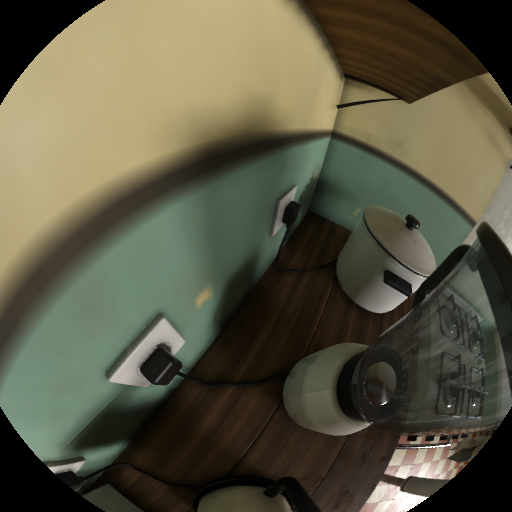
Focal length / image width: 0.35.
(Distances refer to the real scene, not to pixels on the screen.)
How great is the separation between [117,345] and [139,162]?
13.2 centimetres

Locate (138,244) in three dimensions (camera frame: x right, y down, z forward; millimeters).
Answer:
(-71, -7, 92)

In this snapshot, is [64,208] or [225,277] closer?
[64,208]

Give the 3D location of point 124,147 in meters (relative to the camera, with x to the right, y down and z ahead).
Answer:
(-0.060, -0.050, 0.056)

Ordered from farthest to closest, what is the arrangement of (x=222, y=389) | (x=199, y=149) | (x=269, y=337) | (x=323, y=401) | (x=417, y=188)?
(x=417, y=188) > (x=269, y=337) > (x=222, y=389) > (x=323, y=401) > (x=199, y=149)

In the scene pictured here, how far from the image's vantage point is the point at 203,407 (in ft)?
0.767

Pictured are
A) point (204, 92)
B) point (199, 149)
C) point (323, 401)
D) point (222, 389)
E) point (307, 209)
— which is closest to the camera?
point (204, 92)

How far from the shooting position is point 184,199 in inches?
4.38

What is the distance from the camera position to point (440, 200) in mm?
353

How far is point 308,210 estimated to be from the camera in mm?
690

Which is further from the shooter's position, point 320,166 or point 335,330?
point 320,166

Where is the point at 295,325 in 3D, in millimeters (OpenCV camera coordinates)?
(87, 154, 370)

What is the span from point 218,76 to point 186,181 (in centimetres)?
7.5

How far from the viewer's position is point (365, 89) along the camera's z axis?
0.965 ft

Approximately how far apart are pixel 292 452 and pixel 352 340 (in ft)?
0.935

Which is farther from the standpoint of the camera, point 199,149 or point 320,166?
point 320,166

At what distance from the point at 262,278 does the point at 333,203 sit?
41.6 cm

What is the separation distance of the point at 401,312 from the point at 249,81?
63.4cm

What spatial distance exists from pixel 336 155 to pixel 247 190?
0.500 metres

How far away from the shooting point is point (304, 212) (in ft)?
2.119

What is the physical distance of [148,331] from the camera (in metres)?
0.124

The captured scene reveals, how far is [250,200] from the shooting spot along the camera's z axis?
0.665 feet

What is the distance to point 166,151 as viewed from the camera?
78 mm
